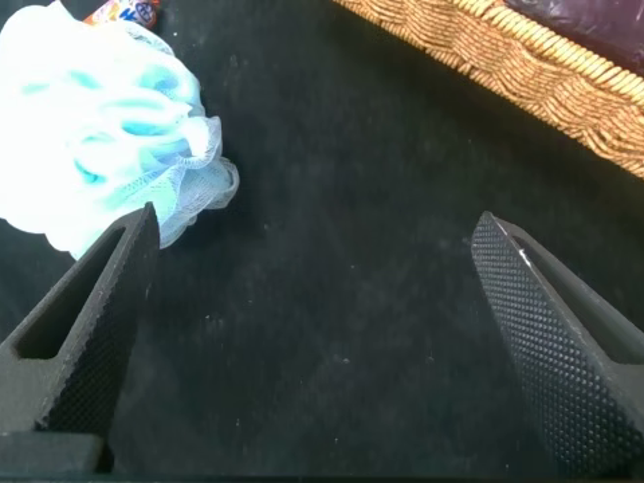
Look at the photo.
**Question:** Which of the pouf located at x=85, y=121 or the spot at pixel x=14, y=243 is the shorter distance from the camera?
**Answer:** The pouf located at x=85, y=121.

**Question:** farther from camera: the spot at pixel x=26, y=260 or the spot at pixel x=542, y=271?
**Answer:** The spot at pixel x=26, y=260.

**Question:** The spot at pixel x=627, y=20 — depth in mm?
**Answer:** 205 millimeters.

**Question:** Estimate the distance that separates the spot at pixel x=169, y=436 and the pouf located at x=85, y=121. Give it in mm.
**Answer:** 206 millimeters.

**Question:** how far away is the spot at pixel x=415, y=393 from the camera in this shot
Give it in mm.
**Answer:** 255 millimeters.

**Question:** what is distance of the spot at pixel x=169, y=436 to the camera
Give it in mm.
**Answer:** 281 millimeters.

